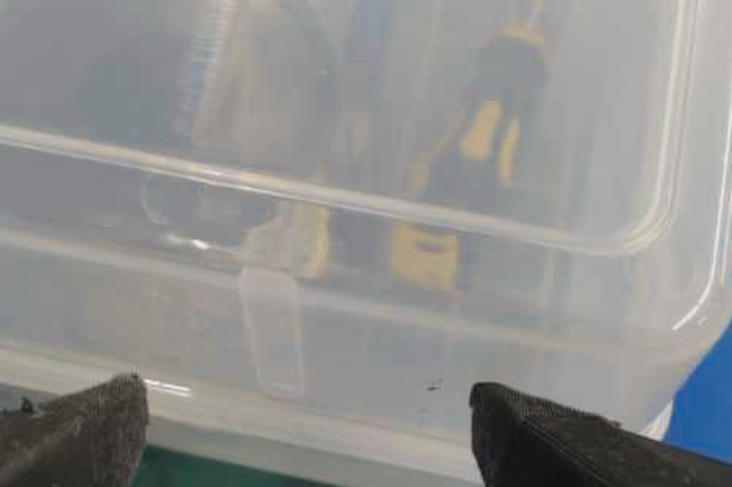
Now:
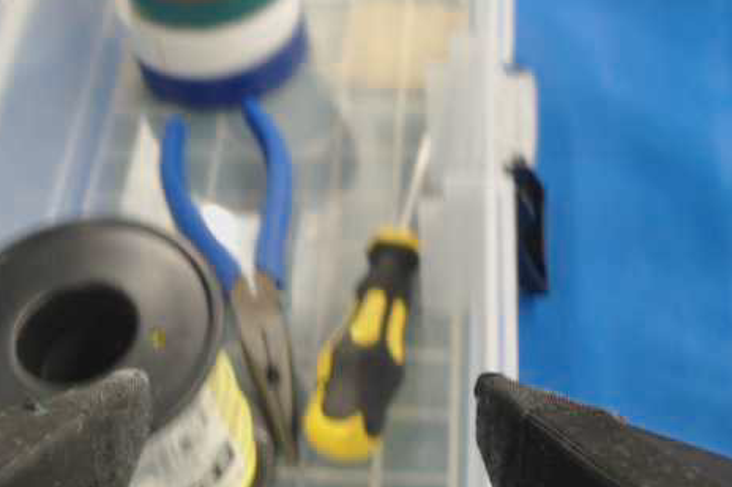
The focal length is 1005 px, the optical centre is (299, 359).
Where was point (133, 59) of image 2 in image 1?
out of view
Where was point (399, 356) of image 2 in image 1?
[508, 179]
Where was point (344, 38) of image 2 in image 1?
out of view
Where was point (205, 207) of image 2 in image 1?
out of view
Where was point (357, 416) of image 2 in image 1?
[452, 247]
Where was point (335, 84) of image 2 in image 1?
out of view
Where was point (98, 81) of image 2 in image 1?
out of view
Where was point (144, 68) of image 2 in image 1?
out of view
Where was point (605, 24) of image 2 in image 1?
out of view
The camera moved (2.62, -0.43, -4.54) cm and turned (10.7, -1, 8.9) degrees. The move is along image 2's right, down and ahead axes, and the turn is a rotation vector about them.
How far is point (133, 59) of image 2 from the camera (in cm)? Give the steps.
Match in image 1: out of view, so can't triangulate
Depth ≈ 43.8 cm
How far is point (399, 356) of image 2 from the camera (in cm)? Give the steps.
Match in image 1: (508, 179)
Lens distortion: small
Without the rotation = (508, 179) rotated by (-10.7, 1, -8.9) degrees = (507, 337)
Shift in x = 507 - 399 = 108 px
Pixels from centre = 507 - 299 = 208 px
Depth = (focal length × move right - pixels from centre × move ahead) / shift = (1005 × 2.62 - 208 × (-4.54)) / 108 = (2633.1 - (-944.32)) / 108 = 3577.42 / 108 = 33.1 cm
